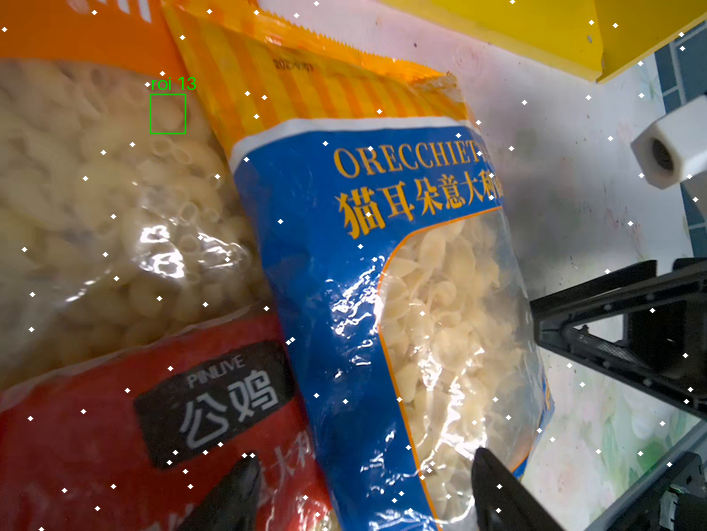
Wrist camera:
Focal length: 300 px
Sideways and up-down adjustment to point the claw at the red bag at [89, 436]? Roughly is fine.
8 cm to the left / 1 cm up
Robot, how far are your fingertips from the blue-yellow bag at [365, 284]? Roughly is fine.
5 cm
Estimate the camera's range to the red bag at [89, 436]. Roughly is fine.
9 cm
